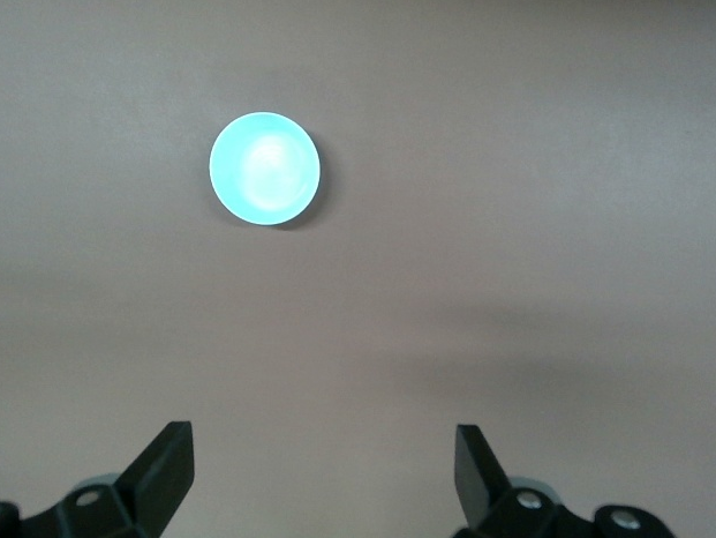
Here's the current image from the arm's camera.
Prompt: Range to the surface at (607,386) (m)?
Response: Looking through the camera, the surface at (607,386) is about 0.574 m away.

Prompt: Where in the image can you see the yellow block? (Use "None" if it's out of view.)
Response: None

Prompt: Work out how far the surface at (334,276) is from the camera's viewpoint. Answer in m.
Response: Along the camera's viewing axis, the surface at (334,276) is 0.549 m out.

Prompt: What depth would a depth sensor at the camera report for the blue bowl (m)? (Use "None" if it's out of view.)
Response: The blue bowl is at a depth of 0.522 m.

